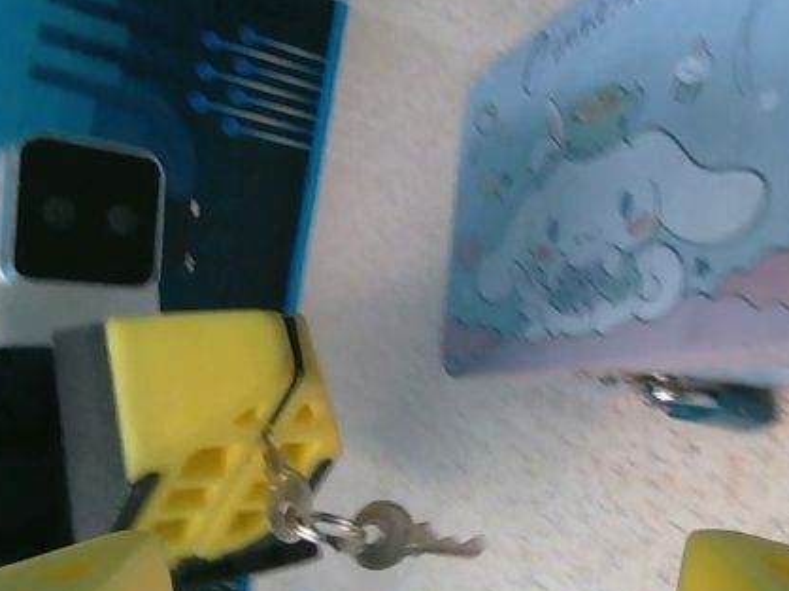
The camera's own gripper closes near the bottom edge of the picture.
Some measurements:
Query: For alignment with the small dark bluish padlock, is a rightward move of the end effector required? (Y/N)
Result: Y
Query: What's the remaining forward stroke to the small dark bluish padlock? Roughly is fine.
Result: 124 millimeters
